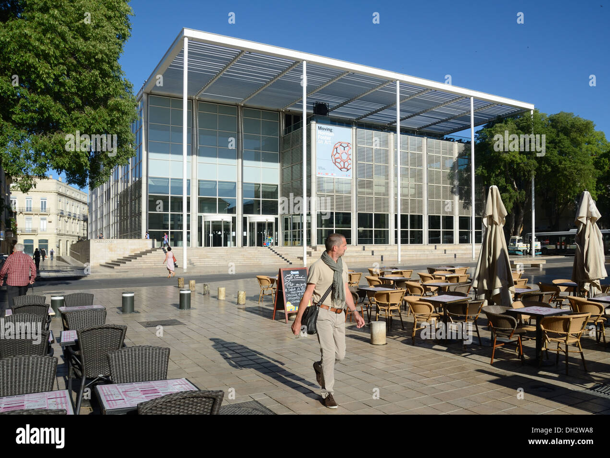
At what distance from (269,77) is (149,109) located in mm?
10928

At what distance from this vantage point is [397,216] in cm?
4188

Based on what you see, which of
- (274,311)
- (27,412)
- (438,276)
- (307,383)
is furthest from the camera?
(438,276)

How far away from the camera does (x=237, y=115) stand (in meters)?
41.2

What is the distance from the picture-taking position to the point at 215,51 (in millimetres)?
28930

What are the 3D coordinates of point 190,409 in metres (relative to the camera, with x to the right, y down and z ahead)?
(-0.71, 1.12, 2.83)

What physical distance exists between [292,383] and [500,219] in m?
5.97

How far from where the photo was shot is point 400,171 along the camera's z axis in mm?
44479

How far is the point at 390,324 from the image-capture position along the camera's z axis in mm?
10299

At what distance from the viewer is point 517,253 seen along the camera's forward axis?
48.6 meters

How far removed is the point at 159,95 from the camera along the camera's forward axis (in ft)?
125

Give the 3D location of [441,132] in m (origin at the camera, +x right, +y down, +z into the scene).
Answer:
(15.35, -10.85, 50.83)

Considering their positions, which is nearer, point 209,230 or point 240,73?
point 240,73

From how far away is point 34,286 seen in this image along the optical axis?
19206 mm

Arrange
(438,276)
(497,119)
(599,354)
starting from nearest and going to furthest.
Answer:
(599,354), (438,276), (497,119)

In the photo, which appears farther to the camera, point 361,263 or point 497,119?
point 497,119

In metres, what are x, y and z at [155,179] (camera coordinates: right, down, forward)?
(-12.35, -4.06, 37.42)

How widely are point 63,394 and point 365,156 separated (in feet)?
130

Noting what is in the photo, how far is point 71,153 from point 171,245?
936 inches

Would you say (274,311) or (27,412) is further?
(274,311)

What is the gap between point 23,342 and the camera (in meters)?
5.02

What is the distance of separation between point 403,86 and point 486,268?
1169 inches

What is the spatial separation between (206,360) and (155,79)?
103 feet
